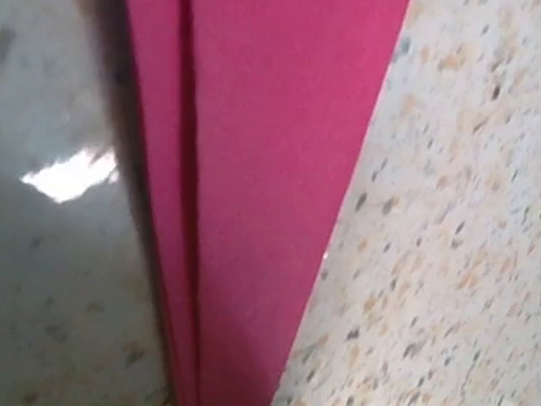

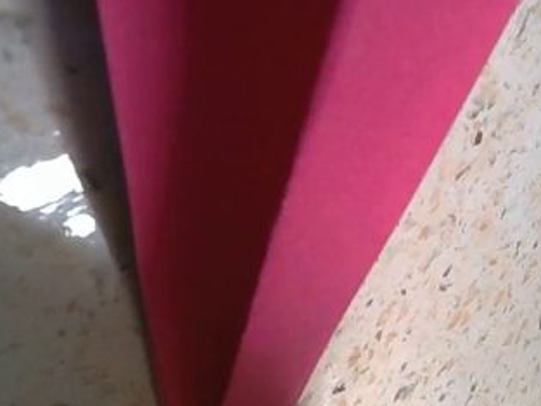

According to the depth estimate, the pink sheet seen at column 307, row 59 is 2.1in from the camera.
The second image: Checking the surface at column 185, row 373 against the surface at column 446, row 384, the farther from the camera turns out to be the surface at column 446, row 384.
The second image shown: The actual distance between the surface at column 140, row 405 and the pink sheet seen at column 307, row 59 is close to 1.5in.
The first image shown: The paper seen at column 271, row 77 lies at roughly 2.5in from the camera.
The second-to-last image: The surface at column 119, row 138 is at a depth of 2.2in.
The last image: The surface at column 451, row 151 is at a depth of 3.6in.
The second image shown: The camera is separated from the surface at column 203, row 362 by 2.6in.
